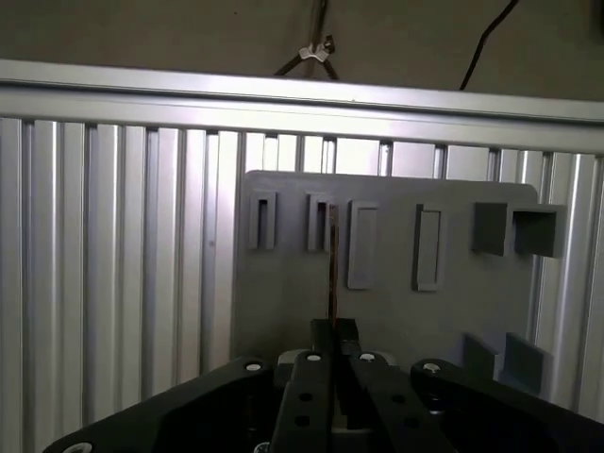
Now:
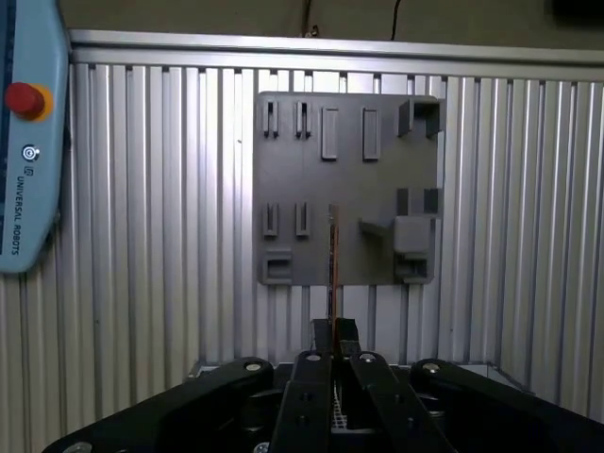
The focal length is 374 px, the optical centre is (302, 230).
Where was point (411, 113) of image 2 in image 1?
[507, 231]
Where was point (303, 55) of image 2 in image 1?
[321, 108]
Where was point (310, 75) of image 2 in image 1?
[332, 141]
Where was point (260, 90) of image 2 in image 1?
[249, 167]
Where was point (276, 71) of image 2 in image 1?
[275, 134]
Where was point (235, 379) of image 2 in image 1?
on the gripper
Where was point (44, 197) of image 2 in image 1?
out of view
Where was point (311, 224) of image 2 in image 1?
hidden
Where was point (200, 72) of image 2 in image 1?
[149, 132]
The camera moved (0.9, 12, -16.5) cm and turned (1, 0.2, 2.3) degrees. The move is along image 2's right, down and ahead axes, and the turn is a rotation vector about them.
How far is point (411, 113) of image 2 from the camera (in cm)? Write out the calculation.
Match in image 1: (507, 231)
Lens distortion: small
Without the rotation = (507, 231) rotated by (-1, -0.2, -2.3) degrees = (505, 229)
Disparity in y = 229 - 113 = 116 px
Pixels from centre = 229 - 230 = -1 px
Depth = (focal length × move down - pixels from centre × move ahead) / disparity = (374 × 12 - (-1) × (-16.5)) / 116 = (4488 - 16.5) / 116 = 4471.5 / 116 = 38.5 cm
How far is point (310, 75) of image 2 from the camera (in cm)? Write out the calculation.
Match in image 1: (332, 141)
Lens distortion: small
Without the rotation = (332, 141) rotated by (-1, -0.2, -2.3) degrees = (327, 147)
Disparity in y = 147 - 75 = 72 px
Pixels from centre = 147 - 230 = -83 px
Depth = (focal length × move down - pixels from centre × move ahead) / disparity = (374 × 12 - (-83) × (-16.5)) / 72 = (4488 - 1369.5) / 72 = 3118.5 / 72 = 43.3 cm
